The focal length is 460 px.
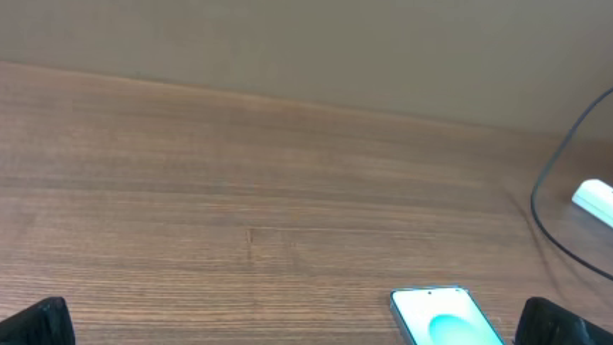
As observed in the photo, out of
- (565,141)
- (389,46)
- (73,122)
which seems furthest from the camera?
(565,141)

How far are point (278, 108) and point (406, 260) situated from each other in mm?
286

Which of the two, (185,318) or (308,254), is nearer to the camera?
(185,318)

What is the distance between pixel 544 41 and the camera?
0.658m

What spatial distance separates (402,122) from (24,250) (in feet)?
1.607

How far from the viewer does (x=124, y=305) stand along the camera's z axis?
11.55 inches

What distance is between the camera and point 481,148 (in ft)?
2.109

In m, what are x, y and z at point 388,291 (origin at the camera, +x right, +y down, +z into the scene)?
(0.063, 0.092, 0.360)

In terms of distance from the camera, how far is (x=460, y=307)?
35.1cm

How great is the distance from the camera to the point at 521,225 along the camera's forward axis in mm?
492

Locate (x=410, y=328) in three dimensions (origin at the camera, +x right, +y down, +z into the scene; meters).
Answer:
(0.073, 0.109, 0.325)

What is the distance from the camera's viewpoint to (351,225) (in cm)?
42.3

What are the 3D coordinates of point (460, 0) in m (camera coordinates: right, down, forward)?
(0.203, -0.227, 0.601)

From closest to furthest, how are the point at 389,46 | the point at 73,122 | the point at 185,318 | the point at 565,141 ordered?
the point at 185,318
the point at 73,122
the point at 389,46
the point at 565,141

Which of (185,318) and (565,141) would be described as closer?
(185,318)

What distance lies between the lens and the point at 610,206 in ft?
1.737

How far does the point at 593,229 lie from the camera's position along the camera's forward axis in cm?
52.0

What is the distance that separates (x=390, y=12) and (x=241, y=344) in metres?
0.463

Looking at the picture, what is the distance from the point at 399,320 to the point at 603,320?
19.3 centimetres

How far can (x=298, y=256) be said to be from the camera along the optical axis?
37.2cm

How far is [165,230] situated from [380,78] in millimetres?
398

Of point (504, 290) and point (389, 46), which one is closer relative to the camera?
point (504, 290)

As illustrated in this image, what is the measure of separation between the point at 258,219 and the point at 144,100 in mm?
238
